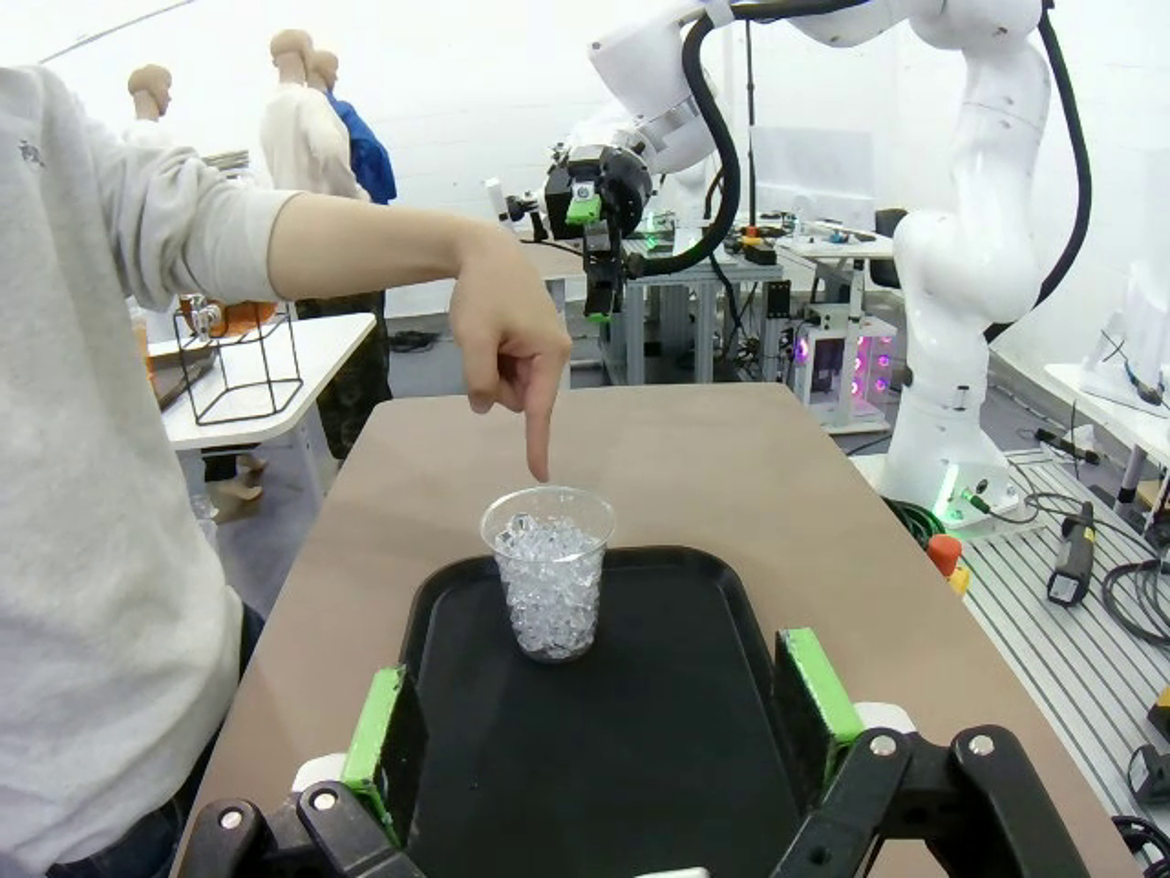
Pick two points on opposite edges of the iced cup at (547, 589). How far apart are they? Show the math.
True size ≈ 12.6 cm
Edges: (547, 487), (547, 661)
Size in pixels = 661 − 487 = 174 px
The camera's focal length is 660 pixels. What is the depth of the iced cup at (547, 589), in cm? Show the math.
Depth = focal length × true size ÷ size in pixels = 660 × 12.6 ÷ 174 = 47.8 cm
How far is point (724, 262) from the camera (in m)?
2.310
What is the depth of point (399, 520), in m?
0.635
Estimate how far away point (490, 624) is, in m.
0.503
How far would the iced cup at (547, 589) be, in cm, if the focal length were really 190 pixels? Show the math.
Depth = focal length × true size ÷ size in pixels = 190 × 12.6 ÷ 174 = 13.8 cm
